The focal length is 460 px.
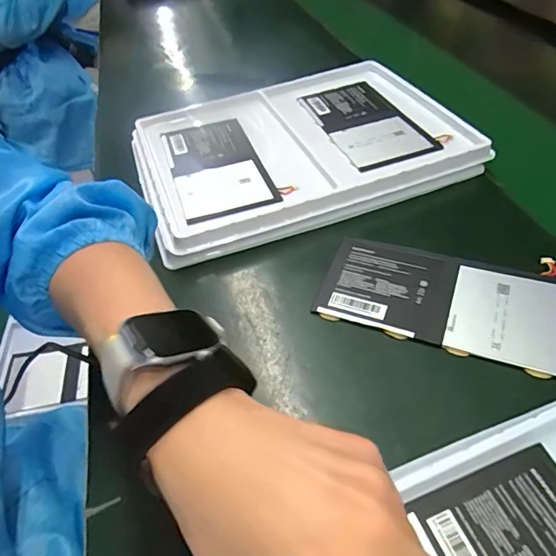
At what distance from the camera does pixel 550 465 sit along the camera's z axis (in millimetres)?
262

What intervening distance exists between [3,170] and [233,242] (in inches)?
7.19

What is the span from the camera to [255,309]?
14.60 inches

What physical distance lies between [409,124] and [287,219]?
0.639 feet

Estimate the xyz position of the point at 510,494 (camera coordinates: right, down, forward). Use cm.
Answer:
(12.5, 11.6, 25.5)

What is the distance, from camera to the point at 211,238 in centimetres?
39.9

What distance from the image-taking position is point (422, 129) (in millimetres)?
488

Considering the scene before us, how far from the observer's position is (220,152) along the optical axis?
0.49 metres

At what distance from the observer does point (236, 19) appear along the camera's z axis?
1.44 m

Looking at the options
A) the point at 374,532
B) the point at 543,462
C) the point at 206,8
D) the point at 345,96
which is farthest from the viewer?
the point at 206,8

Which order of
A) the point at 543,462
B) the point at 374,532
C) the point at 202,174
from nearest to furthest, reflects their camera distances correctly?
the point at 374,532, the point at 543,462, the point at 202,174

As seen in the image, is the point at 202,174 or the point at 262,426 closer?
the point at 262,426

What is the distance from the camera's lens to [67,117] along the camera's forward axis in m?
1.04

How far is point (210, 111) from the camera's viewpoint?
55.7 centimetres

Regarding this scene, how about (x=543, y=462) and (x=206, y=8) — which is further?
(x=206, y=8)

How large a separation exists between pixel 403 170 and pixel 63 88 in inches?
36.42

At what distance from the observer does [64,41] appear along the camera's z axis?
115.6 cm

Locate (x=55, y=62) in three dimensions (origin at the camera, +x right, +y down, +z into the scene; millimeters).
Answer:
(-512, -496, 1037)

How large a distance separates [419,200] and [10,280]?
1.212 ft

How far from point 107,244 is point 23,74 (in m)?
1.00

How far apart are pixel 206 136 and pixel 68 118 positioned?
700 mm

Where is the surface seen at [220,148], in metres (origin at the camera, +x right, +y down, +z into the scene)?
(-0.063, -0.142, 0.498)
